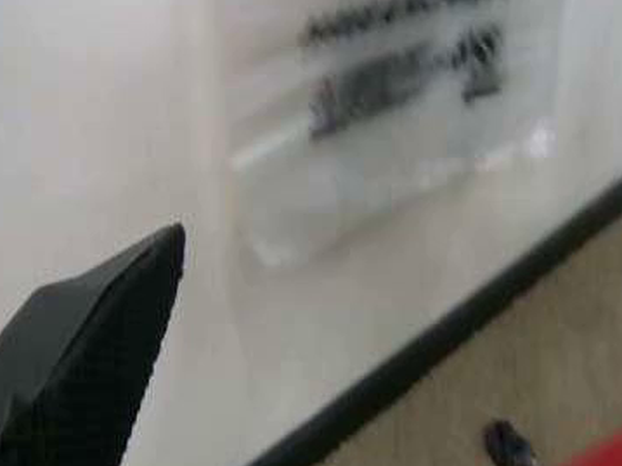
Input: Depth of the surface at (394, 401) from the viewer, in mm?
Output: 611 mm.
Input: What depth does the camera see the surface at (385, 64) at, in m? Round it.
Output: 0.38 m.
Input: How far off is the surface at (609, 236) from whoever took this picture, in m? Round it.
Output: 0.80 m.
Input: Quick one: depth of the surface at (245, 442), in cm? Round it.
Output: 50 cm.
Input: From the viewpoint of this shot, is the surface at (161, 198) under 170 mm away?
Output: No.
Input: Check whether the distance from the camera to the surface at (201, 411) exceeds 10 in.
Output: Yes.
